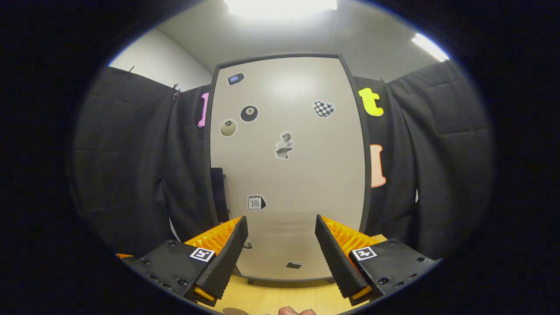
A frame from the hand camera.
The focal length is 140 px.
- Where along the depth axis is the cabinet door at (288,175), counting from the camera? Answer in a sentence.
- Along the camera's viewing axis, the cabinet door at (288,175) is 29.3 cm out.
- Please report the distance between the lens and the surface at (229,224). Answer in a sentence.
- The image puts the surface at (229,224) at a depth of 11.9 cm.
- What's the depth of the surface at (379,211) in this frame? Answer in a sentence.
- From the lens, the surface at (379,211) is about 75.0 cm away.
